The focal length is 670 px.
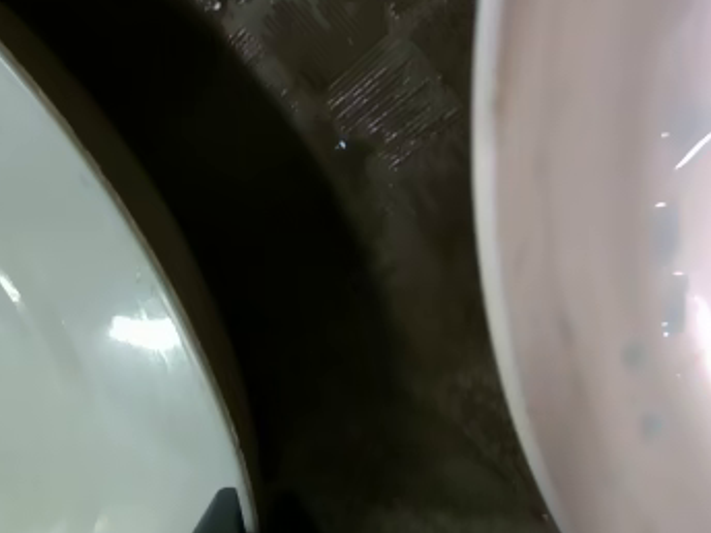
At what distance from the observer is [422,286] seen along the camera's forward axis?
8.4cm

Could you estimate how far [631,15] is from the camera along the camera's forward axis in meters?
0.07

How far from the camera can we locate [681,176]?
0.07m

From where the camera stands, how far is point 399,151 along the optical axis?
0.08 m

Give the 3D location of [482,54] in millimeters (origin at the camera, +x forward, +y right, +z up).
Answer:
(69, 12, 21)

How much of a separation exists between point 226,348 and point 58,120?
0.120 feet

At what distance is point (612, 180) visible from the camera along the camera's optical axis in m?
0.07

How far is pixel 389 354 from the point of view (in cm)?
8.9

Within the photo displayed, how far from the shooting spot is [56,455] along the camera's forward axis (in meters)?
0.11

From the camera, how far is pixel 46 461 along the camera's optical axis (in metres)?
0.11

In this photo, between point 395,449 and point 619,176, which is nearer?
point 619,176

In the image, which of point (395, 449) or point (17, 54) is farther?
point (395, 449)

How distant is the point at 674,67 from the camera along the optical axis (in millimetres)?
66

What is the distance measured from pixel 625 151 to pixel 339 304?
0.122 ft

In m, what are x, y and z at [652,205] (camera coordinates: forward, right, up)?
(0.072, 0.029, 0.006)

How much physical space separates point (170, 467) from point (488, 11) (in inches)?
3.02

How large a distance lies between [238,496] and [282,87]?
0.05 meters

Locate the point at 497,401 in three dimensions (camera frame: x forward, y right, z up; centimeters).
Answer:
(8.8, 1.8, -1.7)

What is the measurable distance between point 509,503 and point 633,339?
0.101 feet
